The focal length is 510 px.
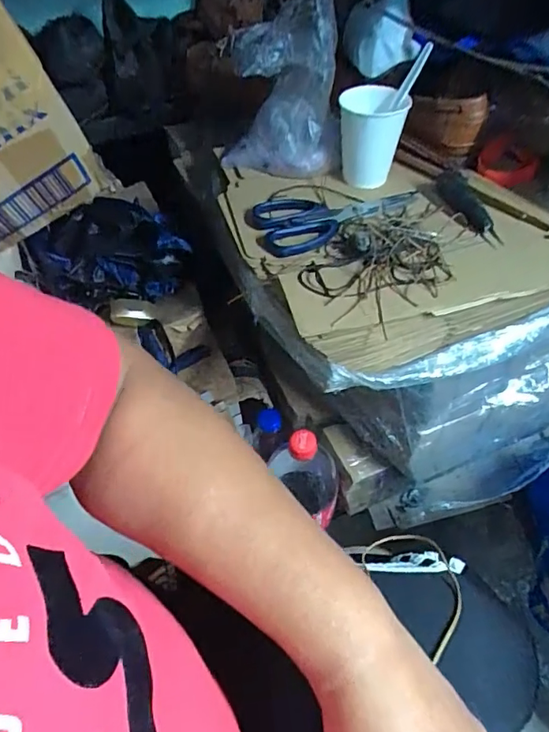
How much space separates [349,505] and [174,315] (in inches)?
13.46

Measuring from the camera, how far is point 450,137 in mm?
561

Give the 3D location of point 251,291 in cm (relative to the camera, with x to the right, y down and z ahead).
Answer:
(-2.3, -7.4, 50.2)

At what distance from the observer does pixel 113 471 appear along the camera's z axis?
257mm

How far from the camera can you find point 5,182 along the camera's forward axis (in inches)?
16.61

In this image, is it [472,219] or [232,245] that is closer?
[472,219]

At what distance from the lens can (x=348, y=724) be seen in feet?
0.748

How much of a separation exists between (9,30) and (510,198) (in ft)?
1.545

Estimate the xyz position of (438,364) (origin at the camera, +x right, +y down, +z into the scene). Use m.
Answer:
(0.151, -0.001, 0.469)

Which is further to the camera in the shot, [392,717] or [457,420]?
[457,420]

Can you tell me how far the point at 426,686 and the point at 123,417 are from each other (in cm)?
20.0

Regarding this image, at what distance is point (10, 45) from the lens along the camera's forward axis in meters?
0.354

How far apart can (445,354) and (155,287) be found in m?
0.350

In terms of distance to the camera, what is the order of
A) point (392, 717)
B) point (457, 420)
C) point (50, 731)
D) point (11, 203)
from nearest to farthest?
point (50, 731) → point (392, 717) → point (11, 203) → point (457, 420)

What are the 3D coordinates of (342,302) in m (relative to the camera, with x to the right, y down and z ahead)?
(0.061, -0.057, 0.456)

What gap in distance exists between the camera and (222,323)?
668mm

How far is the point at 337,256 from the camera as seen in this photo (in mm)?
491

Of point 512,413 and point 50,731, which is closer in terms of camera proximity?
point 50,731

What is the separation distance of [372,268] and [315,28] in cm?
25.8

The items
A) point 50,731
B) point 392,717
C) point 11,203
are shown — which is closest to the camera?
point 50,731

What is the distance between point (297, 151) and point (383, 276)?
0.210 metres

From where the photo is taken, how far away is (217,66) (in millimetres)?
676

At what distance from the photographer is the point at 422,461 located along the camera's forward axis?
1.921 ft
